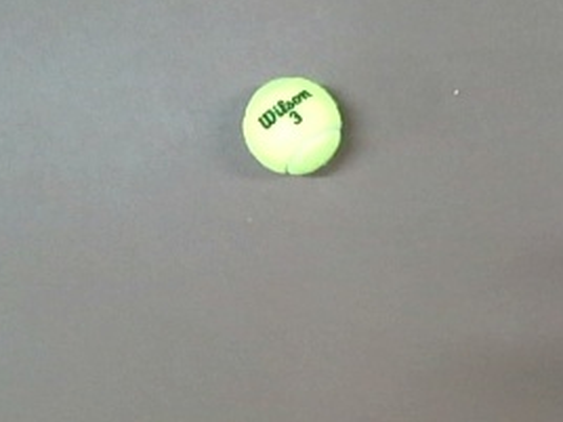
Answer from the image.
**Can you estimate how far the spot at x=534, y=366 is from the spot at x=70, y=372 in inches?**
Best guess: 14.2 inches.

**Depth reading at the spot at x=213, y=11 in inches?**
That's 24.7 inches.

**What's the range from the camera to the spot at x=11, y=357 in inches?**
26.1 inches.

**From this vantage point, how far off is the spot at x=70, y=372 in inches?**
The spot at x=70, y=372 sits about 25.9 inches away.

